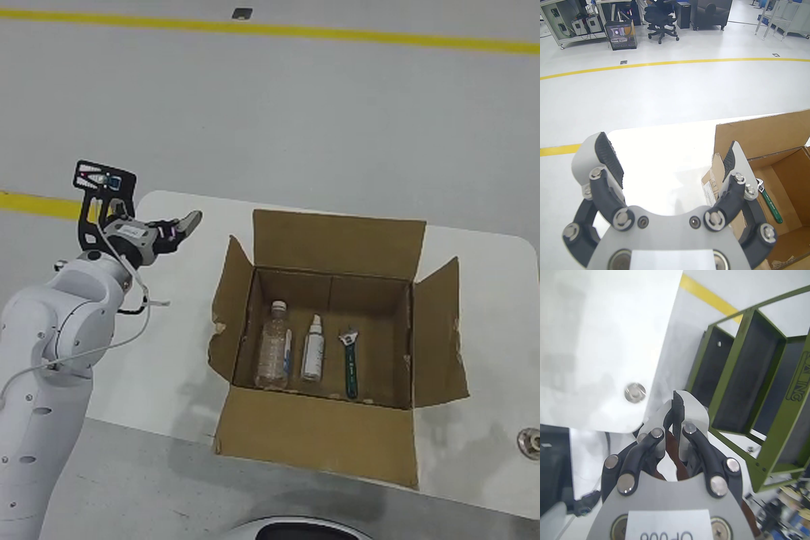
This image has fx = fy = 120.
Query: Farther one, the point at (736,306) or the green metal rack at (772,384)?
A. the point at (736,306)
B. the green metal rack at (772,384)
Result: A. the point at (736,306)
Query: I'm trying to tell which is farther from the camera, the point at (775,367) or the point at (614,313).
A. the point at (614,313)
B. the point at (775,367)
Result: B. the point at (775,367)
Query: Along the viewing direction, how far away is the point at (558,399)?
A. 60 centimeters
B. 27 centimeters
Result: B. 27 centimeters
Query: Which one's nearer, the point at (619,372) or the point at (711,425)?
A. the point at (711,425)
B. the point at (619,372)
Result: B. the point at (619,372)
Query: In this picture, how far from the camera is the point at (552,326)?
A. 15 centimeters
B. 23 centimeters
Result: B. 23 centimeters
